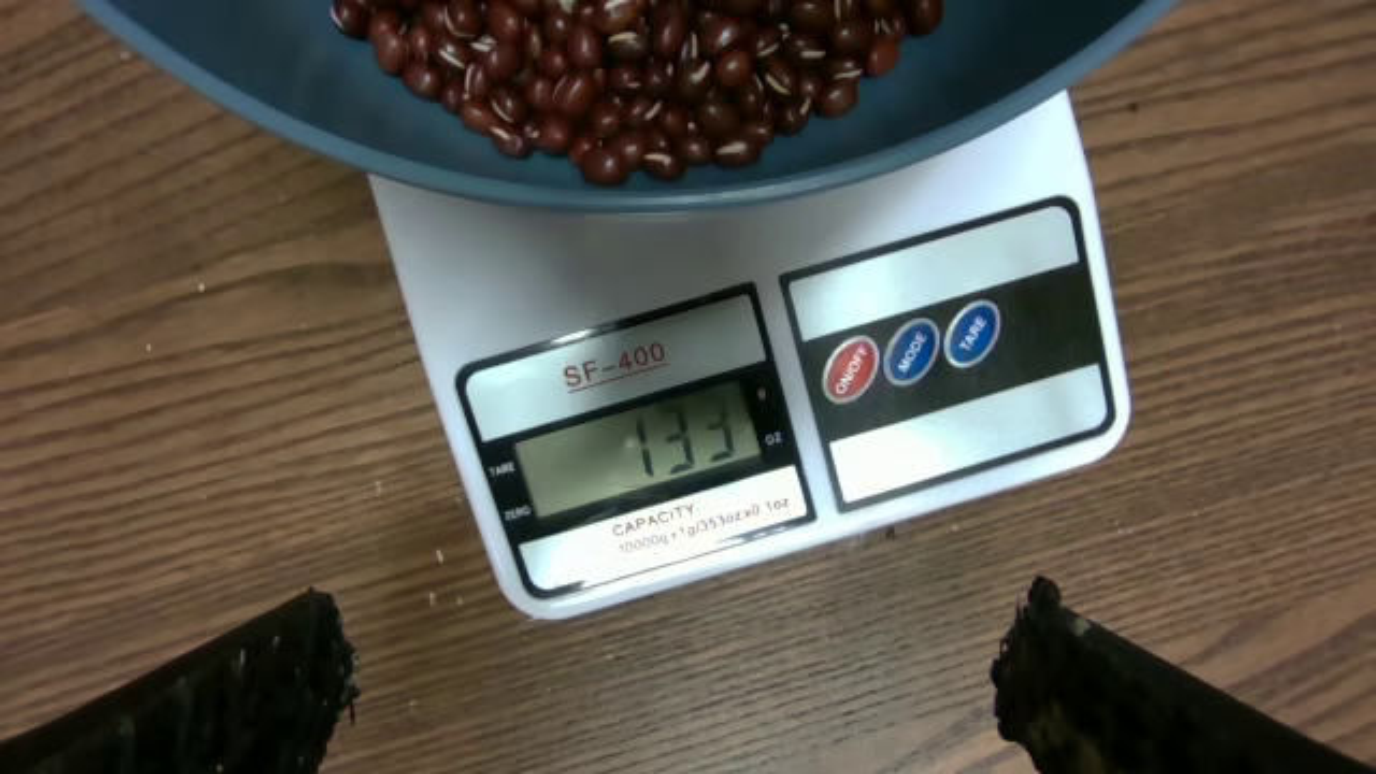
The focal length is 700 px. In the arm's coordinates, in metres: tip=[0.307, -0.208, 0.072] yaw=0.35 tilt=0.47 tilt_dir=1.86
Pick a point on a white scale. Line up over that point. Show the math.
White scale: at (738, 383)
Going straight down, the gripper lands at: (677, 539)
Offset right in the picture ≈ 0.013 m
Offset up in the picture ≈ 0.036 m
Picture right, in the arm's axes = (cos(yaw), sin(yaw)) = (cos(0.35), sin(0.35)) = (0.939, 0.343)
Picture up, in the arm's axes = (-sin(yaw), cos(yaw)) = (-0.343, 0.939)
Move = offset right × picture right + offset up × picture up = 0.013 × (0.939, 0.343) + 0.036 × (-0.343, 0.939) = (0.000, 0.038) m
New position = tip + move = (0.307, -0.208) + (0.000, 0.038) = (0.307, -0.170) m
Length of the move = √(0.000² + 0.038²) = 0.038 m
Lined up before the move (within 0.02 m)? 0.038 ≥ 0.02, so no
